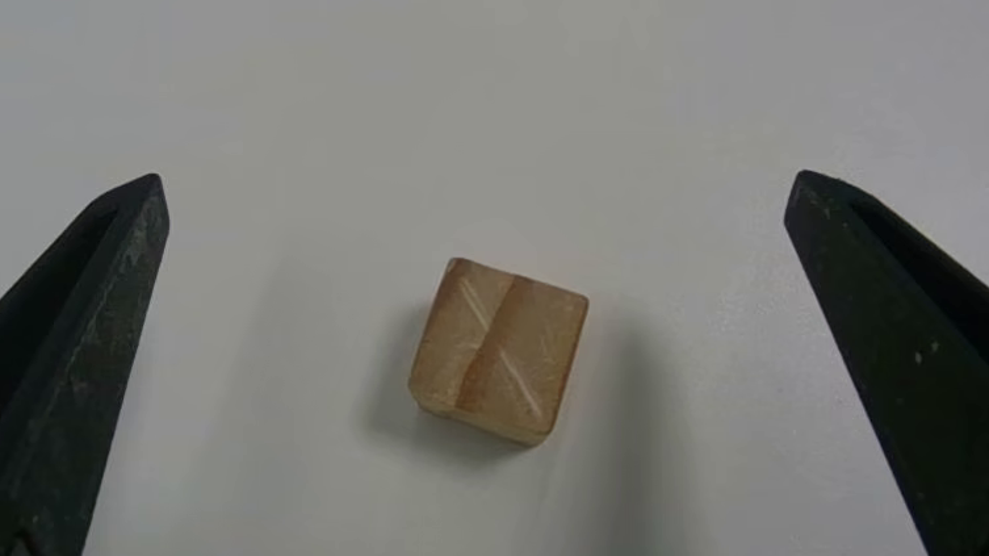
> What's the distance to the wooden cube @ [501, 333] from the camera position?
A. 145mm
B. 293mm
A
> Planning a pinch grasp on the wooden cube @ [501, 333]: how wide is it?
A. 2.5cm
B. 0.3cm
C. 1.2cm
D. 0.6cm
A
